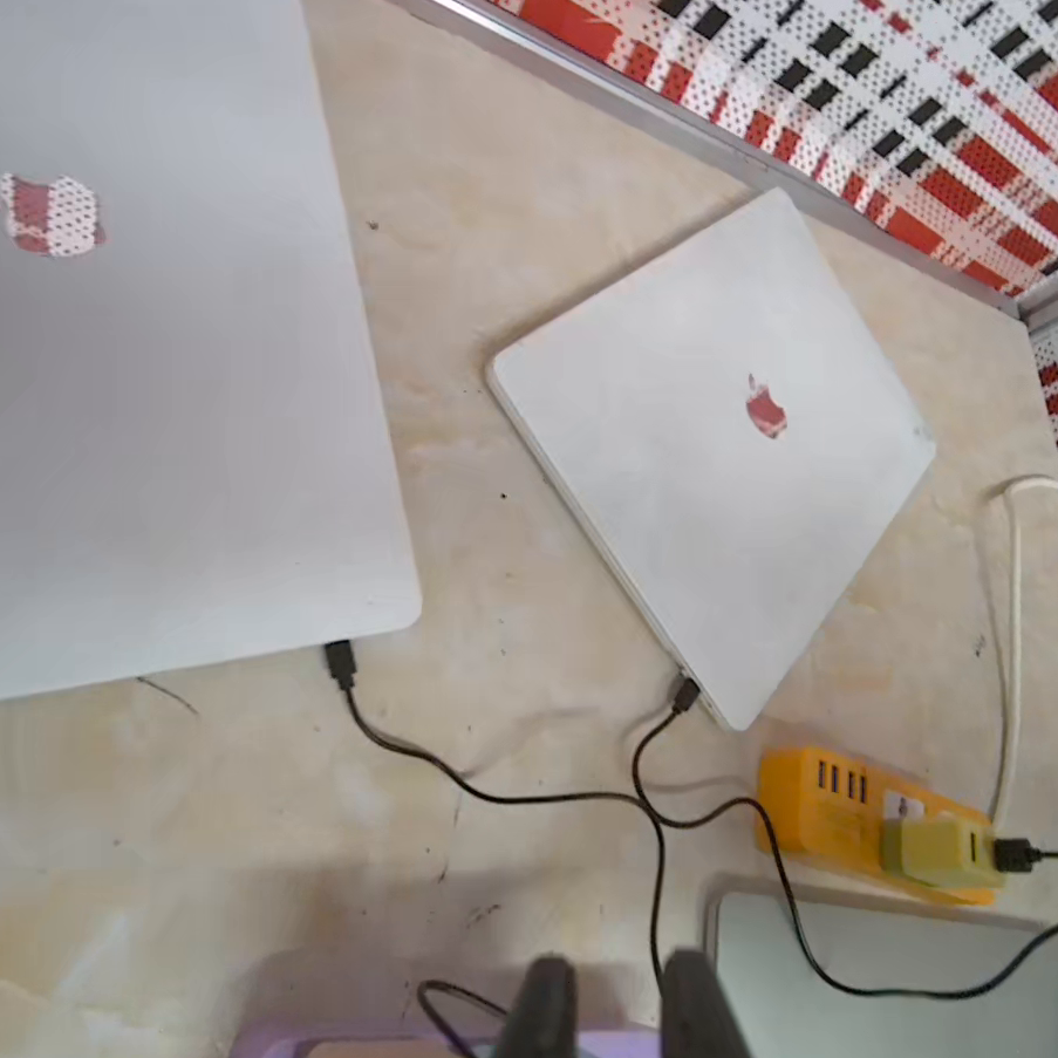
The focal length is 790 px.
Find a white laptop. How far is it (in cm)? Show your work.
Position in the image: (712, 414)
Edges: (629, 276), (839, 597)
Span in pixels = √((839 − 629)² + (597 − 276)²) = 384 px
Real span ≈ 21.1 cm
Depth = focal length × real span ÷ span in pixels = 790 × 21.1 ÷ 384 = 43.4 cm
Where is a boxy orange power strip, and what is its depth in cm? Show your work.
Position in the image: (838, 804)
Edges: (864, 876), (896, 776)
Span in pixels = √((896 − 864)² + (876 − 776)²) = 105 px
Real span ≈ 5.4 cm
Depth = focal length × real span ÷ span in pixels = 790 × 5.4 ÷ 105 = 40.6 cm
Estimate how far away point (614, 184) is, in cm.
47.2
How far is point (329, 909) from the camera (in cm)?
27.8
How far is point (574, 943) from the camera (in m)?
0.327
